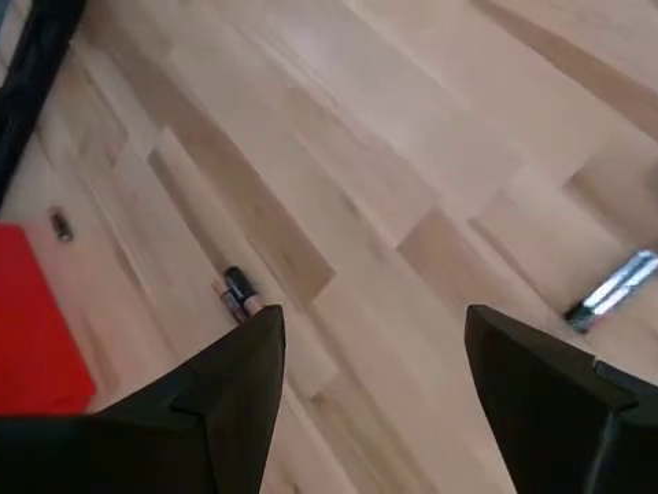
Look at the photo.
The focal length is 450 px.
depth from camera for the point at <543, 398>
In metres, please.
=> I'd say 0.07m.
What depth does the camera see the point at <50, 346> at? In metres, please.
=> The camera is 0.49m from the point at <50, 346>.
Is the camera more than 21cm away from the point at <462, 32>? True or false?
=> true
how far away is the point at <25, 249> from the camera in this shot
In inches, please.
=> The depth is 22in.
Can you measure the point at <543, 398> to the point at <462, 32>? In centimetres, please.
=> Roughly 24cm in a straight line.
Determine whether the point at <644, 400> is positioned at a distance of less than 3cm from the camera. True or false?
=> false
